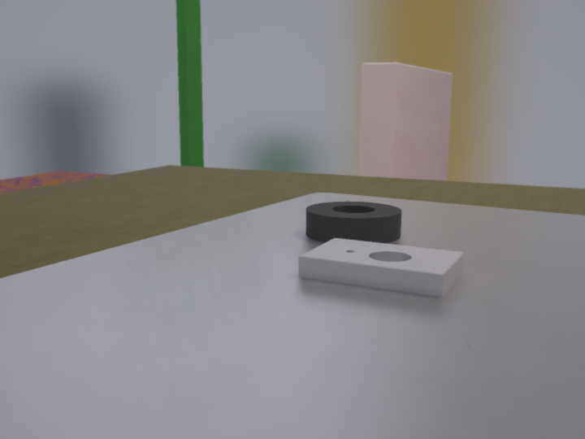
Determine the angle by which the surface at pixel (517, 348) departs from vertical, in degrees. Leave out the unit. 90
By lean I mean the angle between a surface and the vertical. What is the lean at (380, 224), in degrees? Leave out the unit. 0
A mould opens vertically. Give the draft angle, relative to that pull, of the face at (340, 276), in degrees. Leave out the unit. 0
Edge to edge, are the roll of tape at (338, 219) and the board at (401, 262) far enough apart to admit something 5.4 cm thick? no
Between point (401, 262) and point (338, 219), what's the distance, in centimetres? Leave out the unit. 9.7
